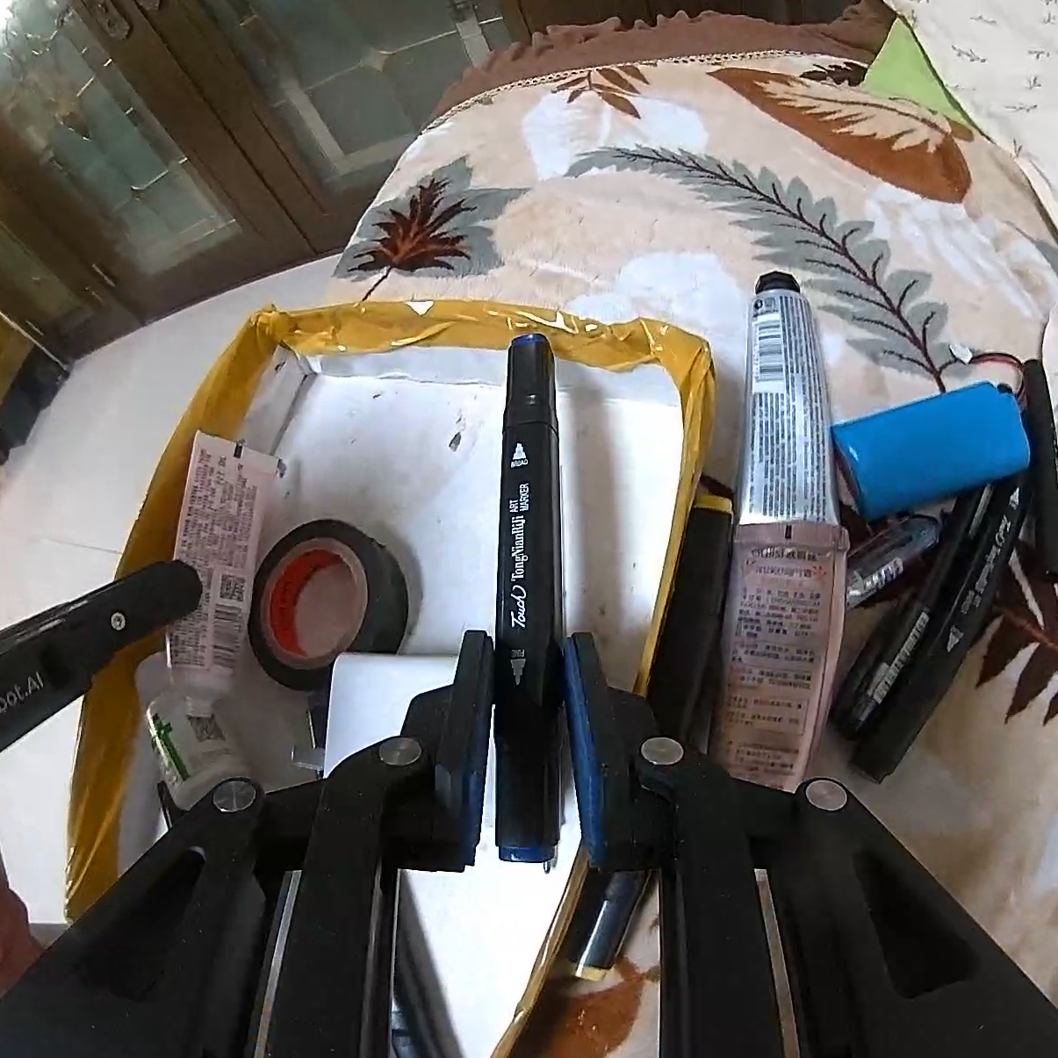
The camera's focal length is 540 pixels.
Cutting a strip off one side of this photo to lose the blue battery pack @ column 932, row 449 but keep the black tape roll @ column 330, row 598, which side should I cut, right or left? right
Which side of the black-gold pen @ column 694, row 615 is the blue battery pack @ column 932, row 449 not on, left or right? left
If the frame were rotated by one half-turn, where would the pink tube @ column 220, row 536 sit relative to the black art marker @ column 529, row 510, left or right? right
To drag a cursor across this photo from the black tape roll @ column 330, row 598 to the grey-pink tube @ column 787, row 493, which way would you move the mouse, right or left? right
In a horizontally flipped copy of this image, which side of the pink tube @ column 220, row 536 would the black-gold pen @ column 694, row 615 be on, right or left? left
